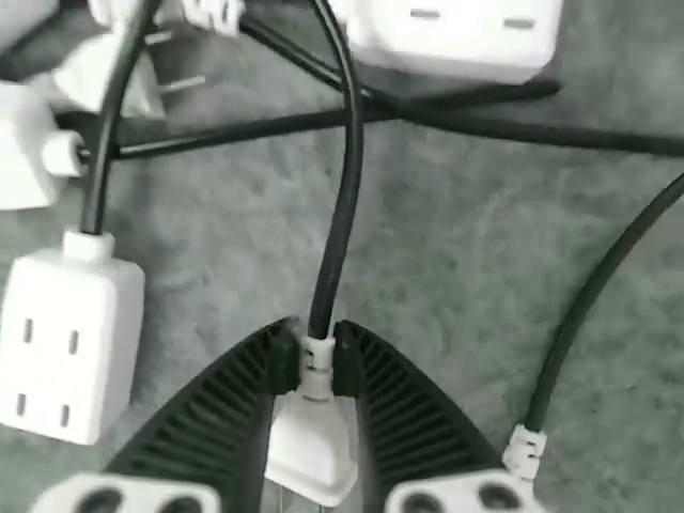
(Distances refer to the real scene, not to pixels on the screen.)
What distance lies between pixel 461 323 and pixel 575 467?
2.34 inches

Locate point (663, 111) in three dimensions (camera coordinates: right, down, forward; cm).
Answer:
(8.9, -3.8, 13.2)

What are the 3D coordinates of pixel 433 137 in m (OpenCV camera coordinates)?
(0.027, -0.032, 0.135)

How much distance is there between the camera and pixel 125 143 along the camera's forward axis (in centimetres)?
13.0

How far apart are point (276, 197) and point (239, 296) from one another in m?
0.032

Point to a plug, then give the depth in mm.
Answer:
(310, 438), 127 mm

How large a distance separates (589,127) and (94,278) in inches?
5.41

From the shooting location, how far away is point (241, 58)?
0.134 m

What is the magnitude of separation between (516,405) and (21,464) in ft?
0.522

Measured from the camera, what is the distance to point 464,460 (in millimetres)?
82

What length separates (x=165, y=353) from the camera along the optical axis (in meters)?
0.150

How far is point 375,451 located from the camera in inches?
3.41

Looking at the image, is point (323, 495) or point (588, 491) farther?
point (588, 491)

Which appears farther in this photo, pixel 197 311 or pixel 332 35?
pixel 197 311

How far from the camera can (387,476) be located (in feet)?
0.265

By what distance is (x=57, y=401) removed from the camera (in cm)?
12.9

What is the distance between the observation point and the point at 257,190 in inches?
5.51
